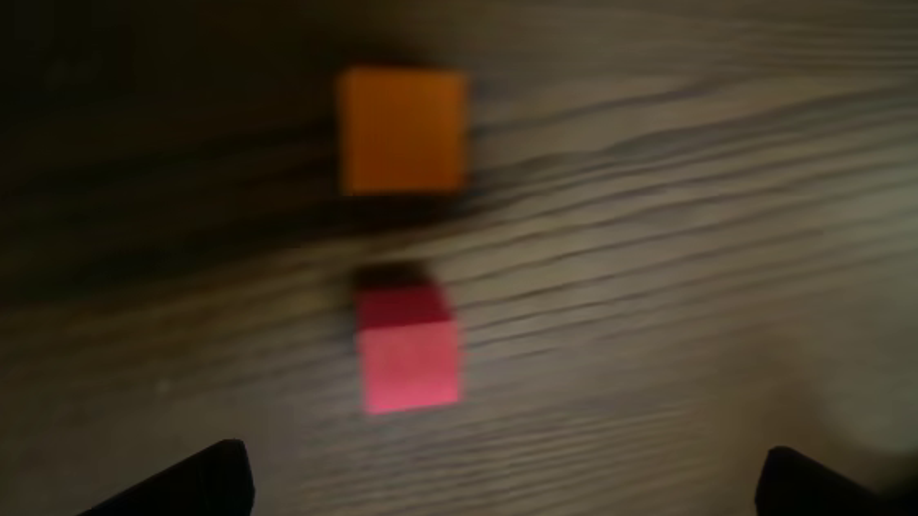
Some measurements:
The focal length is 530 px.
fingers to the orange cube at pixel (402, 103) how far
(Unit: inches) 3.2 inches
